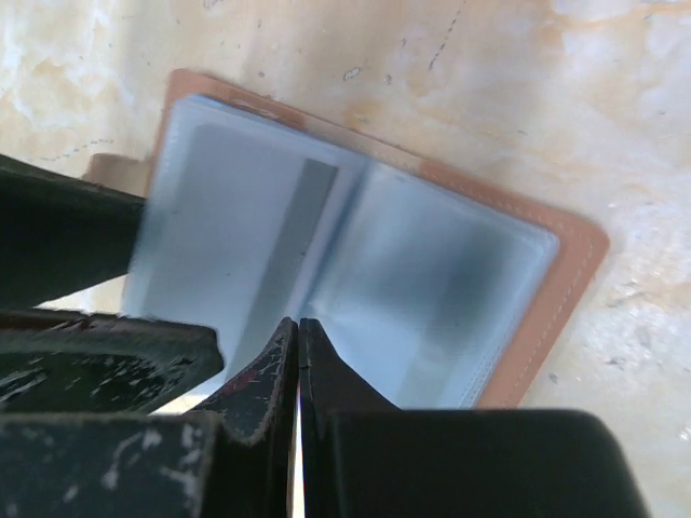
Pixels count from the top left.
### Checking: how far is point (177, 291) from my camera right now?
a. 0.66 m
b. 0.32 m
c. 1.35 m
d. 0.16 m
d.

### Estimate how far from the lens point (565, 79) is.
a. 0.03 m
b. 0.08 m
c. 0.05 m
d. 0.14 m
d.

### Say which is more distant from the camera: point (185, 130) or point (62, 235).
a. point (185, 130)
b. point (62, 235)
a.

### How far into the scene is point (433, 275), counting from the camera?
a. 0.29 m
b. 0.04 m
c. 0.08 m
d. 0.16 m
d.

